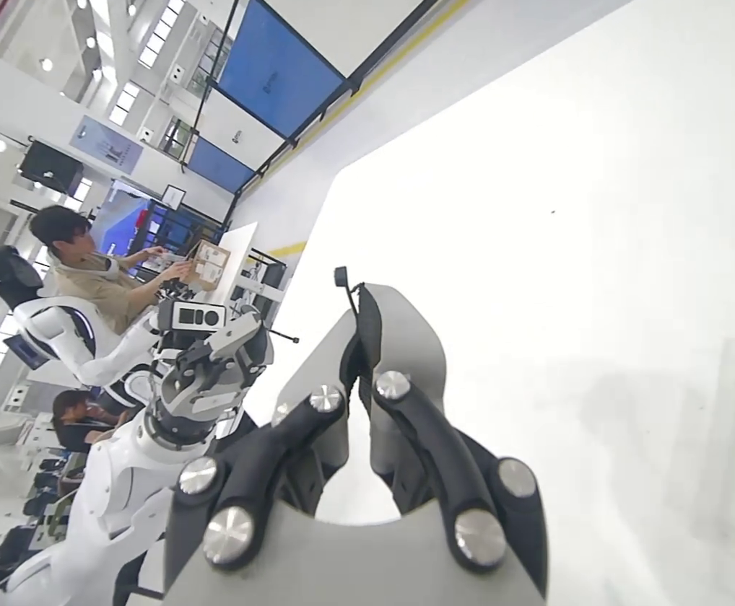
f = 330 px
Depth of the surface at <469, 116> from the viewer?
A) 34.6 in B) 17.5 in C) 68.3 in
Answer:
B
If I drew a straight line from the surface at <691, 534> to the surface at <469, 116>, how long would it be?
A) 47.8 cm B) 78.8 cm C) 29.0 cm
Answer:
A
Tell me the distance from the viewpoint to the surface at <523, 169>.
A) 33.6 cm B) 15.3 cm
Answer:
A
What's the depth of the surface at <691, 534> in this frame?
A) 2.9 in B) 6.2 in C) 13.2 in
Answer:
B
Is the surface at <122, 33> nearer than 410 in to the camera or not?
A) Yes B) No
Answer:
A
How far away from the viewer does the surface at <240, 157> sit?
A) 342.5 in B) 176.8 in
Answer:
B
